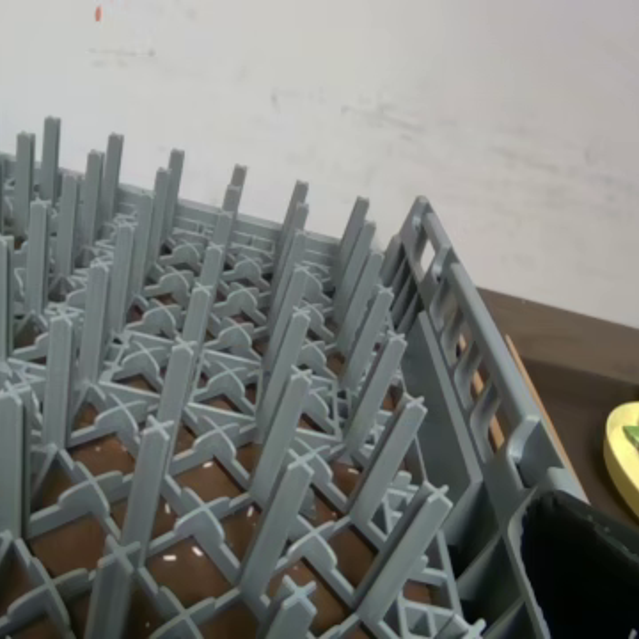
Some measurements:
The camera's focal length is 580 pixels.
How far is the yellow plate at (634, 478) in front of your fingers, counting only the gripper's forward direction?
Options: 0.412 metres | 0.221 metres
0.221 metres
The gripper must shift which way to line up with the yellow plate, left or right?
Options: right | left
right
